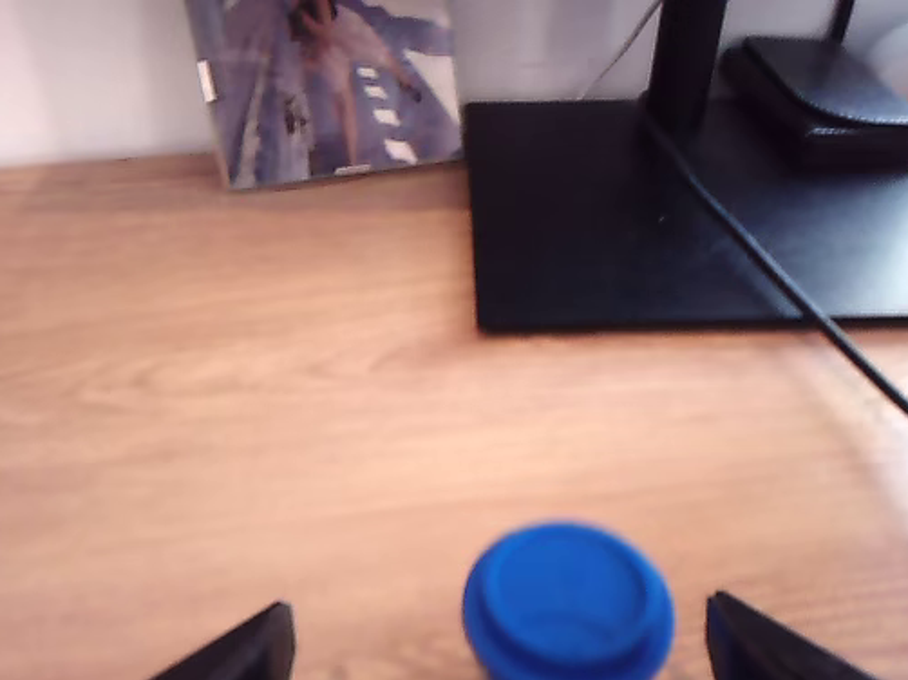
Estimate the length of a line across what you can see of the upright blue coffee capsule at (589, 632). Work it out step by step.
Physical size ~ 3.2 cm
Opposite edges: (483, 669), (671, 604)
Size in pixels = sqrt((671 - 483)**2 + (669 - 604)**2) = 199 px
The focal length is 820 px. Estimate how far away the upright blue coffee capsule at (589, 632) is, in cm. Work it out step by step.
Distance from the camera = focal length * physical size / size in pixels = 820 * 3.2 / 199 = 13.2 cm
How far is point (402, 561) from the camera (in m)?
0.191
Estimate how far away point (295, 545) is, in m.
0.195
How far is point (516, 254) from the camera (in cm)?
28.4
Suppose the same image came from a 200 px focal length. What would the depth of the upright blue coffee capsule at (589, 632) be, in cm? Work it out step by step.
Distance from the camera = focal length * physical size / size in pixels = 200 * 3.2 / 199 = 3.2 cm
